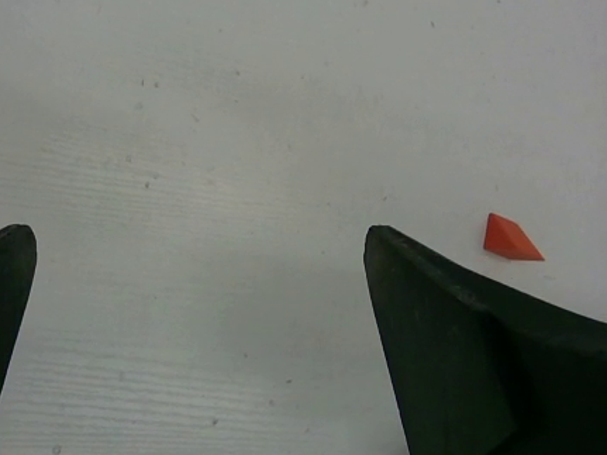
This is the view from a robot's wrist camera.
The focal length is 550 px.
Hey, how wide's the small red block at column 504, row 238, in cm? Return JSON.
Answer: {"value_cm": 2.6}
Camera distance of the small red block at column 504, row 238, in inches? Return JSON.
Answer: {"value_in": 15.4}
